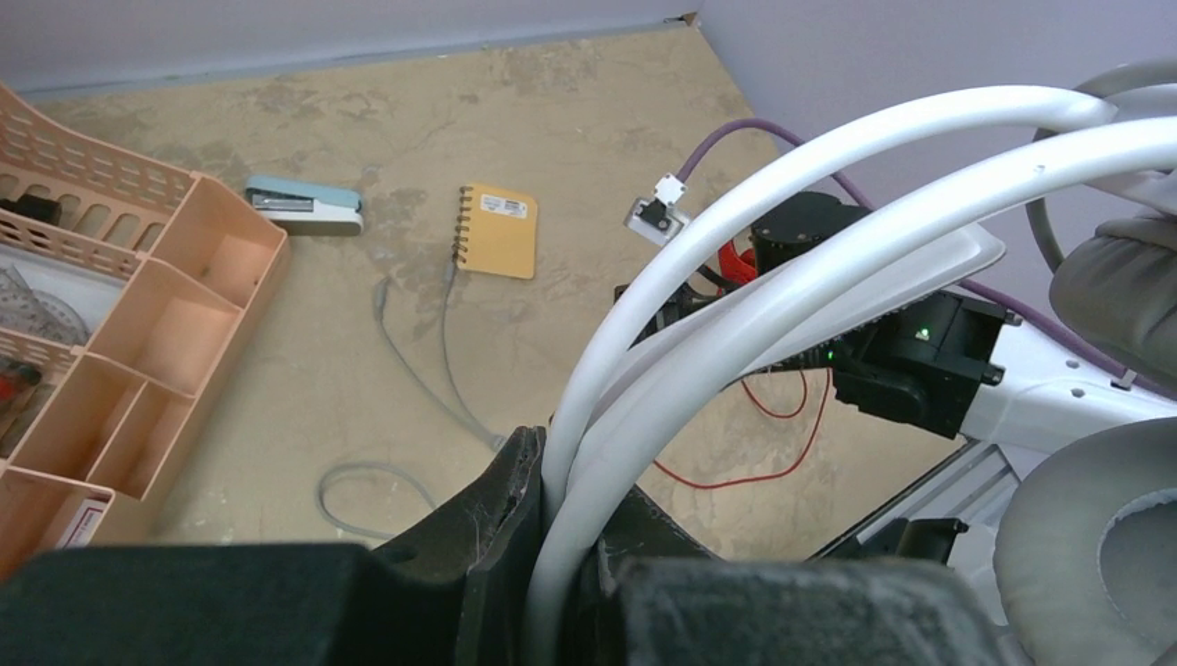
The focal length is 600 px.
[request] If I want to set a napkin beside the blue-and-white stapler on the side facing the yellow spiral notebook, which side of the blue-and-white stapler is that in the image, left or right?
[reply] Right
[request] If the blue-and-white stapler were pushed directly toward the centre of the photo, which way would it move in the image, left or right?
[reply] Right
